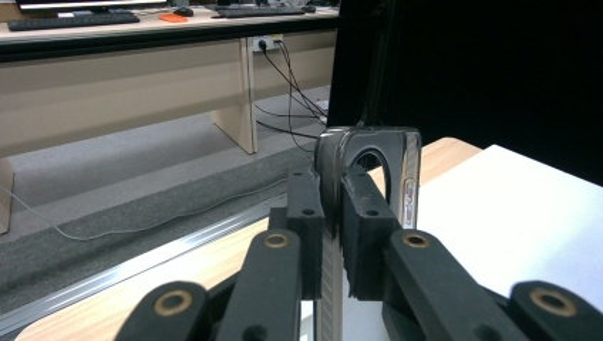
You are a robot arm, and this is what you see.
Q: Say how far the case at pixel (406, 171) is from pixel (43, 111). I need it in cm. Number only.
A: 152.0
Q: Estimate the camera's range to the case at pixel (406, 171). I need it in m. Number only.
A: 0.126
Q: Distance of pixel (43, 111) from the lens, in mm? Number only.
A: 1198
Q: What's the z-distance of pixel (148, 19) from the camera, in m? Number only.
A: 1.323
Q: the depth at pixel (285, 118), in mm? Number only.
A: 2244
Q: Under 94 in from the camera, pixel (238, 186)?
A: Yes
